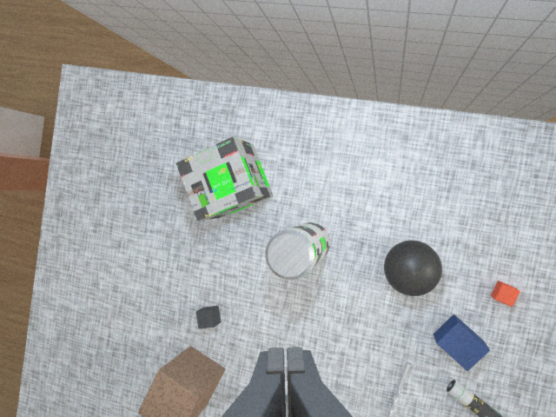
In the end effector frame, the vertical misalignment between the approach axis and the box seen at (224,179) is eight centimetres up.
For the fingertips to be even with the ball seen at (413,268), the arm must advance thirty-one centimetres.
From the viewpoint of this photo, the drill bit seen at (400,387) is fifty-four centimetres away.
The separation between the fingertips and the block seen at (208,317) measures forty-four centimetres.
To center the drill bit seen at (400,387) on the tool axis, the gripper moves fifteen centimetres right and eighteen centimetres down.
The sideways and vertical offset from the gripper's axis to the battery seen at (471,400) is twenty-two centimetres right and nineteen centimetres down.
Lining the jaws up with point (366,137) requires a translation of eleven centimetres right and fourteen centimetres up.
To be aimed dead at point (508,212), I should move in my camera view up.
